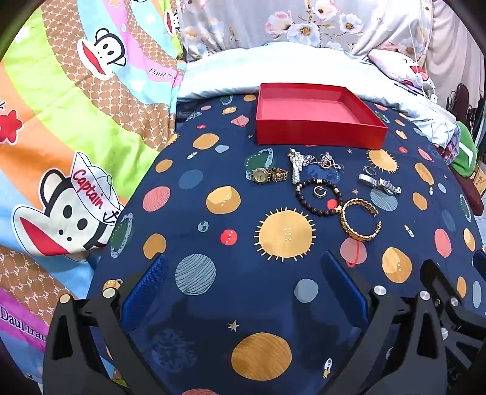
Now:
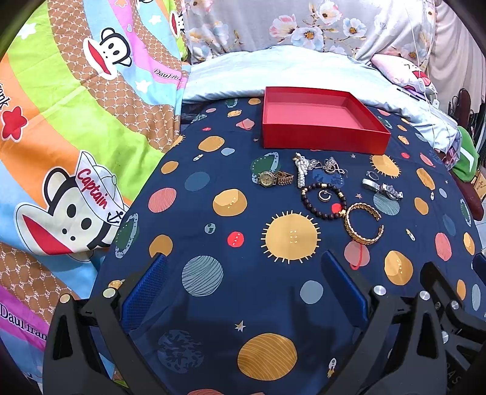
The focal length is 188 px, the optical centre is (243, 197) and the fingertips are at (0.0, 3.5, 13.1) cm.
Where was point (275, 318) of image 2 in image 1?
[269, 317]
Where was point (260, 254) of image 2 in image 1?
[253, 252]
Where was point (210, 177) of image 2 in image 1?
[204, 175]
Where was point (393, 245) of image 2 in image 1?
[391, 242]
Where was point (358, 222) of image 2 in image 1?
[354, 218]
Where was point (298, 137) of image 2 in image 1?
[293, 133]
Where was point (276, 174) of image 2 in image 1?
[270, 170]
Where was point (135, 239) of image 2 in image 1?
[129, 239]
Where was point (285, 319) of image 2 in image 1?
[280, 318]
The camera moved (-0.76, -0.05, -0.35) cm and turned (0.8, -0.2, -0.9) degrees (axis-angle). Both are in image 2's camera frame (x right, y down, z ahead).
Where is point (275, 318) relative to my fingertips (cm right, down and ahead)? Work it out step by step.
Match in image 1: (269, 317)
Lens distortion: too large to triangulate
Depth by eye ≈ 15.0 cm
Right of the camera ≈ 3.0 cm
Down from the camera ≈ 11.6 cm
From the fingertips = (right, down, depth) − fingertips = (3.0, 11.6, 15.0) − (0.0, 3.5, 13.1) = (3.0, 8.1, 1.9) cm
Is that point where the fingertips would close? no
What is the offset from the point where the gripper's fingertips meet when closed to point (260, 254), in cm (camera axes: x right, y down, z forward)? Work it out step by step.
Match in image 1: (253, 252)
Lens distortion: small
Without the rotation = (253, 252) rotated by (-0.8, 0.2, 0.9) degrees = (253, 255)
Disparity in x = 253 − 260 = -7 px, too small to triangulate
Depth by eye ≈ 19.9 cm
Right of the camera ≈ 1.9 cm
Down from the camera ≈ 6.2 cm
From the fingertips = (right, down, depth) − fingertips = (1.9, 6.2, 19.9) − (0.0, 3.5, 13.1) = (1.9, 2.7, 6.8) cm
Is that point where the fingertips would close? no
